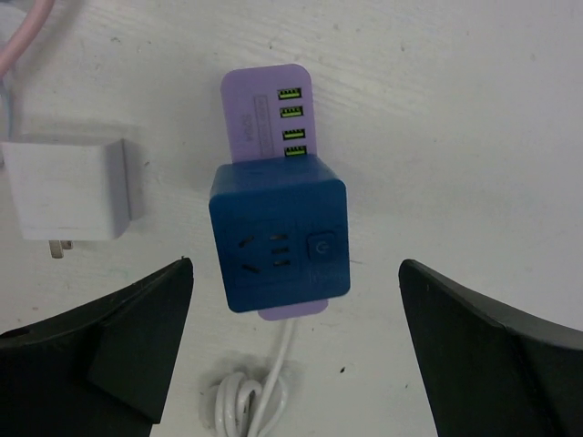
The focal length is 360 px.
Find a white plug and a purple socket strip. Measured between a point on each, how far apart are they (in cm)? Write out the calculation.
White plug: pixel (67, 184), depth ≈ 19.1 cm
Purple socket strip: pixel (250, 90), depth ≈ 18.6 cm
Gap in the image plane ≈ 11.0 cm
Depth gap = 19.1 - 18.6 = 0.5 cm
Distance = sqrt(gap in the image plane^2 + depth gap^2) = sqrt(11.0^2 + 0.5^2) = 11.0 cm
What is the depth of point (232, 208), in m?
0.147
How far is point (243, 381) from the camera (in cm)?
28.7
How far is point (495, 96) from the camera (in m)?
0.237
